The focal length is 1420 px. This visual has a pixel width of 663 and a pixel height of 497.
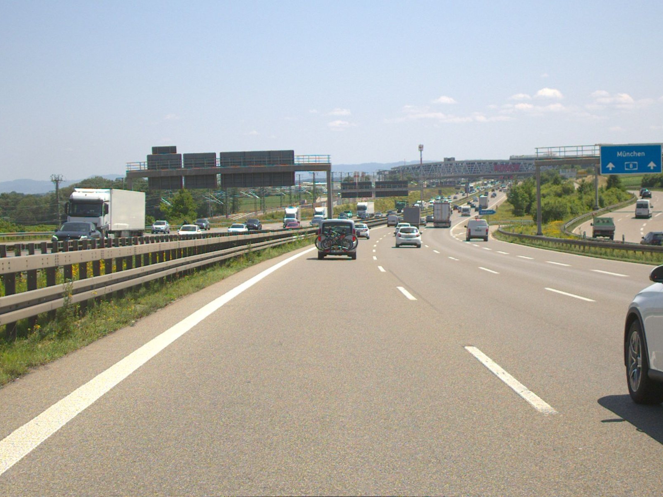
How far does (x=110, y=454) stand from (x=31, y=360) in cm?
599

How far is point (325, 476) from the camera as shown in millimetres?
8745

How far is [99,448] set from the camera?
977 centimetres

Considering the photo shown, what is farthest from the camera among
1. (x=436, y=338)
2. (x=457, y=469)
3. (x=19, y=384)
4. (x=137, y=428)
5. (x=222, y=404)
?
(x=436, y=338)

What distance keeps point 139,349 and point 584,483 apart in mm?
9634

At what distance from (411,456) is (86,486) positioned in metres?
2.34

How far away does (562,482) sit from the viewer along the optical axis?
8634 mm

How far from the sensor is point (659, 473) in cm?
912

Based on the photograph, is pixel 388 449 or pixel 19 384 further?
pixel 19 384

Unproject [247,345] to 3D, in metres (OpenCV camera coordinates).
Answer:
(-1.09, 1.25, 18.34)

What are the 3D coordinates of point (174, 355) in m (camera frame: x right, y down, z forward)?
(-1.88, 1.27, 16.94)

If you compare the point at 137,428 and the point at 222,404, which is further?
the point at 222,404

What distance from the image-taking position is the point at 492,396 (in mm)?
12958

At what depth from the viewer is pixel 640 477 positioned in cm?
877

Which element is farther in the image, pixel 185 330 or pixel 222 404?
pixel 185 330

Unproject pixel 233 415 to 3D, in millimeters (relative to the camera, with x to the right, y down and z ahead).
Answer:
(-796, 1343, 11496)

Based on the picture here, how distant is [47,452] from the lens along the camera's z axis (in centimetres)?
957

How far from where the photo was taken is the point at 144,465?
916 centimetres

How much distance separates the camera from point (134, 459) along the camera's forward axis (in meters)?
9.33

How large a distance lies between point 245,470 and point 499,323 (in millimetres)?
14607

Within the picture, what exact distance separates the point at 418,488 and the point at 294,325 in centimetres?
1375

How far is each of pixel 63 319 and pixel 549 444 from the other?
11392 mm

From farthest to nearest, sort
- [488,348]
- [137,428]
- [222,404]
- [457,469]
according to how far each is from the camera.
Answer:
[488,348], [222,404], [137,428], [457,469]
